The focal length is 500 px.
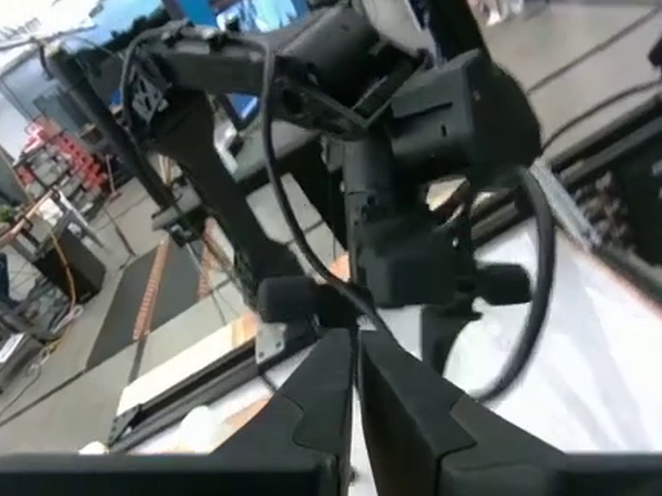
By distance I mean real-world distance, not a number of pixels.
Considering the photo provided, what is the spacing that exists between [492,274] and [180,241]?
3.274 ft

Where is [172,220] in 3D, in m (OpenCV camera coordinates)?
(-0.359, -0.062, 1.113)

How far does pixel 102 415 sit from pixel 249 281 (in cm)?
235.3

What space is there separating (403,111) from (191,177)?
313 millimetres

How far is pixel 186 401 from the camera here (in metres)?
0.753

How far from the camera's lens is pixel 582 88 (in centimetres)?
241.9

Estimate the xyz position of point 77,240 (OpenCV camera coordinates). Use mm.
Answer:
(-2197, -66, 4202)

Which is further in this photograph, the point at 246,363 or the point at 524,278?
the point at 246,363

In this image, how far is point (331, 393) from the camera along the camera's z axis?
7.3 centimetres

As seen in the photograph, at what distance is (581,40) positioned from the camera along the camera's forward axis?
9.171 feet

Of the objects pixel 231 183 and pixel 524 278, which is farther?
pixel 231 183

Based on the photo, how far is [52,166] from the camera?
4.592 metres

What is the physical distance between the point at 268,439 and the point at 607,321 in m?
0.515

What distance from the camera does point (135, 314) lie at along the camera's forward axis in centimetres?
329.7

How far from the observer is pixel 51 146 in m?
4.602

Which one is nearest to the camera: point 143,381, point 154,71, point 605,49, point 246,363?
point 154,71

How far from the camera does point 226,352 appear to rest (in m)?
0.801

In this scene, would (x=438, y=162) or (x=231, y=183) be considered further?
(x=231, y=183)

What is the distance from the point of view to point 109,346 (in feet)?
10.240

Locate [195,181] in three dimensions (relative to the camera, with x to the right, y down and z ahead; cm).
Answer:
(-14.9, -7.2, 54.3)

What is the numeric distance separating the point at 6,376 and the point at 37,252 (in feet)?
3.221

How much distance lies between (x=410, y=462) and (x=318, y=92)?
0.268m

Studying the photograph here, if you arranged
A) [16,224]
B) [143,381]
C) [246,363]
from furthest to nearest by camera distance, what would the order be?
1. [16,224]
2. [143,381]
3. [246,363]
